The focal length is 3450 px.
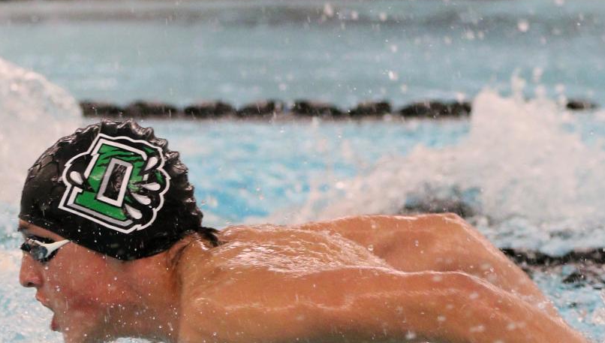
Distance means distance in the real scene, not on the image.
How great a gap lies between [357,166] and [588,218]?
0.79 meters

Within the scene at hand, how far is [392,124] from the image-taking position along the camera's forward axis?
8.97 m

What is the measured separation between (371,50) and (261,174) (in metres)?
2.95

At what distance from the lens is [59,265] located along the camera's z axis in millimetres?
4516

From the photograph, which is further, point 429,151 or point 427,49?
point 427,49

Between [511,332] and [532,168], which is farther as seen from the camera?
[532,168]

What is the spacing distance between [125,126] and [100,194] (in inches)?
7.0

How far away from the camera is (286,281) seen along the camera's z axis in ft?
13.8

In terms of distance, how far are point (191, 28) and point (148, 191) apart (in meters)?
7.19

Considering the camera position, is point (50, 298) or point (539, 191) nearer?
point (50, 298)

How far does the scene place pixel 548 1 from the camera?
12589 mm

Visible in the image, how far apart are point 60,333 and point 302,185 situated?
7.64 feet

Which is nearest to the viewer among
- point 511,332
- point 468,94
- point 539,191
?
point 511,332

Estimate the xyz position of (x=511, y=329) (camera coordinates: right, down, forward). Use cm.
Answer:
(25, 19, 410)

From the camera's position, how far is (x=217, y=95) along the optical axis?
9.59 metres

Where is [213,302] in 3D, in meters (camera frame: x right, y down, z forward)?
(-0.11, 0.16, 4.25)

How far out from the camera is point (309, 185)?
7.88 m

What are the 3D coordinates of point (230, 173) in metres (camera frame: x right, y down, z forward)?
(-0.17, 0.00, 8.08)

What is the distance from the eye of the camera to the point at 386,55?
427 inches

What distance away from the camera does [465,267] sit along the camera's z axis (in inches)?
197

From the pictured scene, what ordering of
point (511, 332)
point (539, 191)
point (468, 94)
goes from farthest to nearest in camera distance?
point (468, 94), point (539, 191), point (511, 332)

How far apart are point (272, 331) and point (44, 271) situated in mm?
486

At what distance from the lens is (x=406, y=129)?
8.90 m
